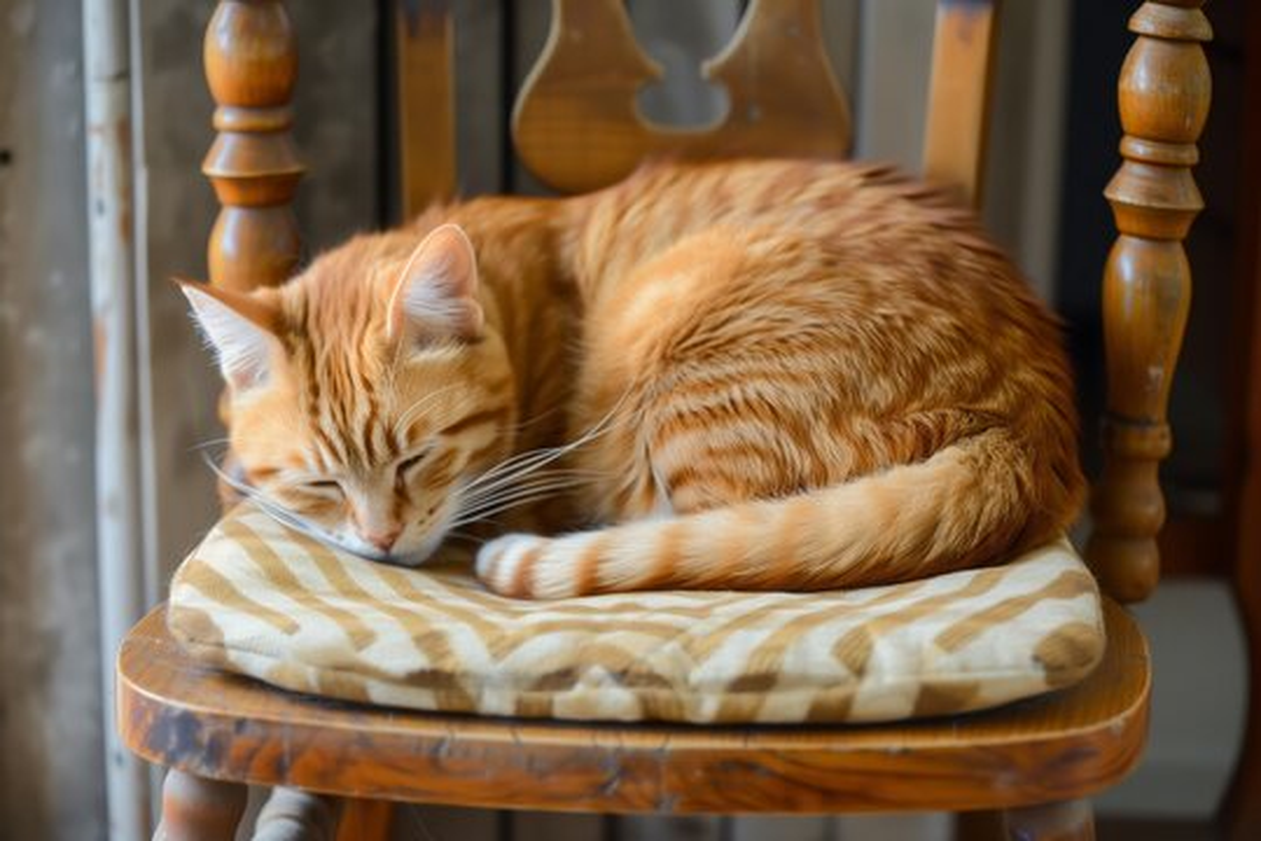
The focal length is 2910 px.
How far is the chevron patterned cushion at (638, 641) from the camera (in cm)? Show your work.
Edges: (166, 599), (1109, 641)
Physical size ~ 39.5 cm
Size in pixels = sqrt((1109 - 166)**2 + (641 - 599)**2) = 944 px
Depth = focal length * physical size / size in pixels = 2910 * 39.5 / 944 = 121.8 cm
